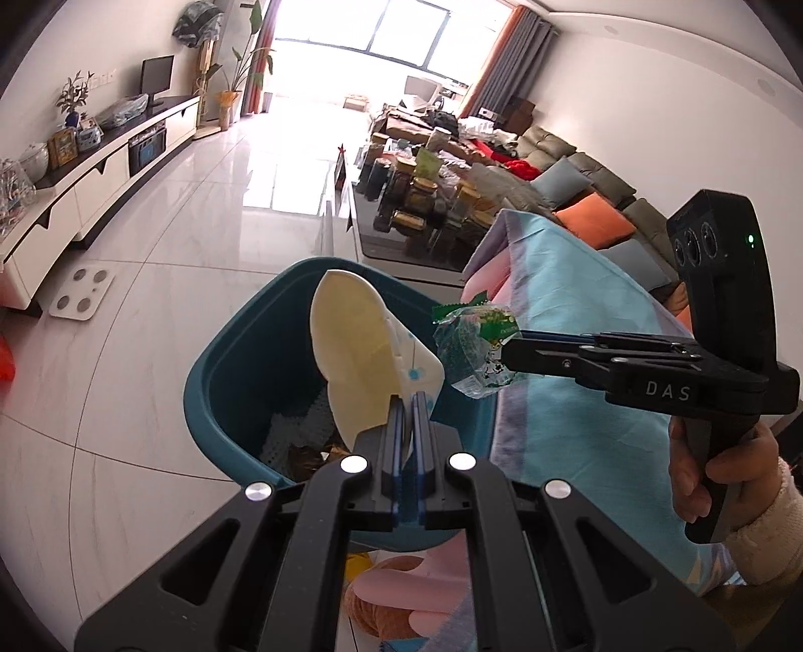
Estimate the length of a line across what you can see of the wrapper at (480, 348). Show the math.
Actual size ≈ 5.7 cm
Edge pixels: (466, 303), (494, 394)
Apparent size = √((494 - 466)² + (394 - 303)²) = 95 px
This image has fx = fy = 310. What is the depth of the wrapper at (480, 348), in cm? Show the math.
Depth = focal length × actual size / apparent size = 310 × 5.7 / 95 = 18.6 cm
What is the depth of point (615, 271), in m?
0.370
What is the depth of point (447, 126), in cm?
234.5
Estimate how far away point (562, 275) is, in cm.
28.2
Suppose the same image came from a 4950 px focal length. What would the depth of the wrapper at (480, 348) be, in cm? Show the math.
Depth = focal length × actual size / apparent size = 4950 × 5.7 / 95 = 297.0 cm
